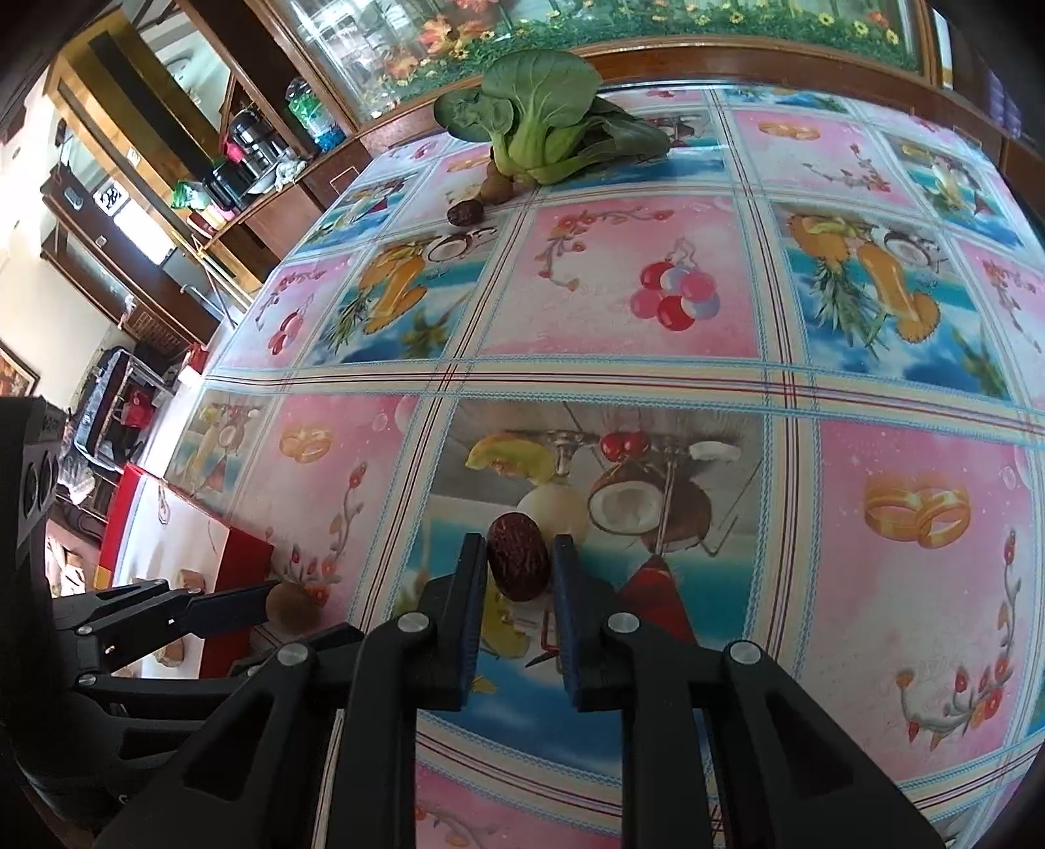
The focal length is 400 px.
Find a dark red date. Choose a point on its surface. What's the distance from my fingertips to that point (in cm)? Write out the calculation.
Where the fingertips would meet: at (521, 552), depth ≈ 12.9 cm
Dark red date: at (518, 563), depth ≈ 11.1 cm
Ahead = object depth − fingertip depth = 11.1 − 12.9 = -1.8 cm
Right of the fingertips ≈ -0.1 cm
Down from the fingertips ≈ -0.2 cm
Straight-line distance = √(ahead² + right² + down²) = √((-1.8)² + (-0.1)² + (-0.2)²) = 1.8 cm
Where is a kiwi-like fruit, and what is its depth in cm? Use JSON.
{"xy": [496, 188], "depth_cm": 23.1}
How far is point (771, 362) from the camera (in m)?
0.12
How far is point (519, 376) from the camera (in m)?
0.16
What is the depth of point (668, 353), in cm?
14.0
